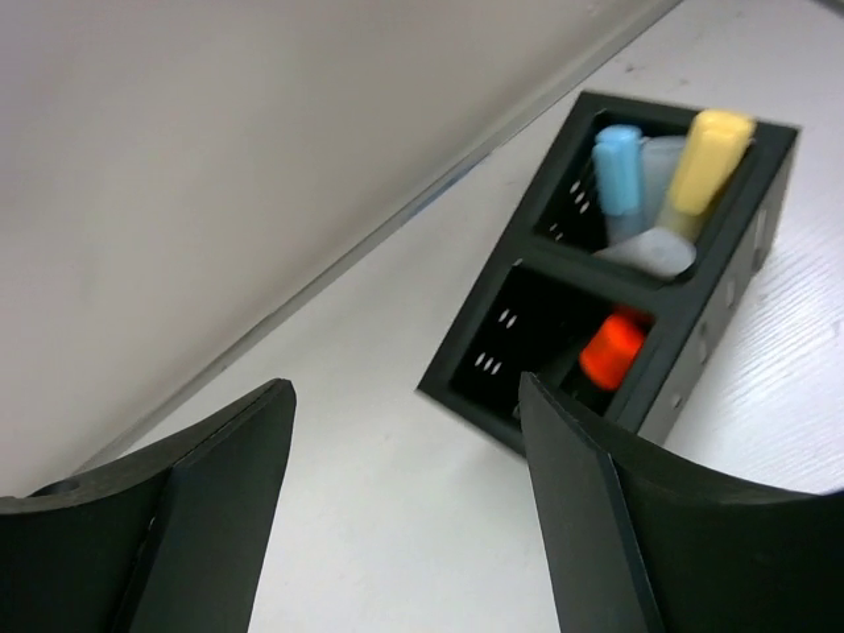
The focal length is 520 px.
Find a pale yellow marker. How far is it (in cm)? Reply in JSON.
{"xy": [719, 135], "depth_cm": 21.9}
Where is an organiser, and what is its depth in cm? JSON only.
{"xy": [543, 296], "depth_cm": 30.3}
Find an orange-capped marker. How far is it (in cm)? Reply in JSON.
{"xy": [608, 356], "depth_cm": 25.8}
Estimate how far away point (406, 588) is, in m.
0.381
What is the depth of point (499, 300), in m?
0.273
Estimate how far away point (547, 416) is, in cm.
11.7
